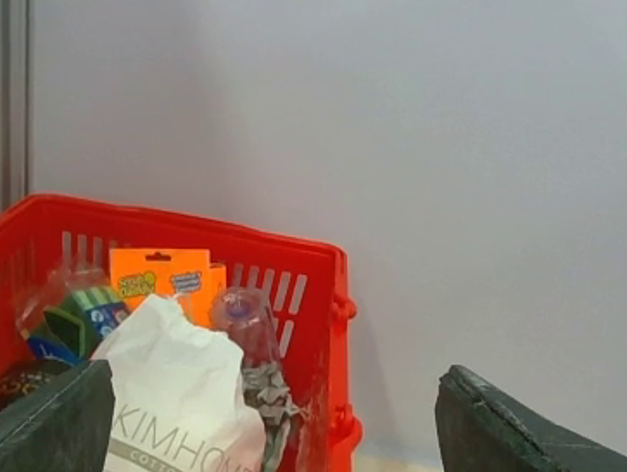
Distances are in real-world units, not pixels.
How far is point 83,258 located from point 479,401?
1.968 feet

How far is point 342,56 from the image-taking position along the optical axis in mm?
627

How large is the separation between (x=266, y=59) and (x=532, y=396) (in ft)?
1.473

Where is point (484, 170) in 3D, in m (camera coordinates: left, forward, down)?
(-0.160, 0.656, -0.060)

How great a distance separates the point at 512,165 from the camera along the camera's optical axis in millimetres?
652

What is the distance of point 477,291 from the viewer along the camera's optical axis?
0.698 metres

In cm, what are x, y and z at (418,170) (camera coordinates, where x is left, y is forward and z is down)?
(-9.9, 65.9, -6.1)

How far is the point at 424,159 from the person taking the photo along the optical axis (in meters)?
0.655

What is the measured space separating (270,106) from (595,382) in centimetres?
44.5

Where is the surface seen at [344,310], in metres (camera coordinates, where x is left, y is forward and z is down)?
(-0.023, 0.525, 0.058)

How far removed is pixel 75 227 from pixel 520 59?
44.2 cm

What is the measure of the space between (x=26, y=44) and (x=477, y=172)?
442 mm

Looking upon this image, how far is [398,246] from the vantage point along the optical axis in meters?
0.686

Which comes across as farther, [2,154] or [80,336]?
[2,154]

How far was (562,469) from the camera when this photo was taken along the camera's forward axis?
8.8 centimetres

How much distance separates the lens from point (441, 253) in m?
0.686

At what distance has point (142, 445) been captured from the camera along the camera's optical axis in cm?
38.2

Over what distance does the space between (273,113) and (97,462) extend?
21.28 inches

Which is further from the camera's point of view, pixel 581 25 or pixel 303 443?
pixel 581 25

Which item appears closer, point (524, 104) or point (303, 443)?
point (303, 443)

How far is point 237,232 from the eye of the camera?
65.9cm

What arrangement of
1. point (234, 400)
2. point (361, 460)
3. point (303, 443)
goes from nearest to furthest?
point (234, 400) < point (303, 443) < point (361, 460)

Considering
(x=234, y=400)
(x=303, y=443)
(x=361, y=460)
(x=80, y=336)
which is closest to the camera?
(x=234, y=400)
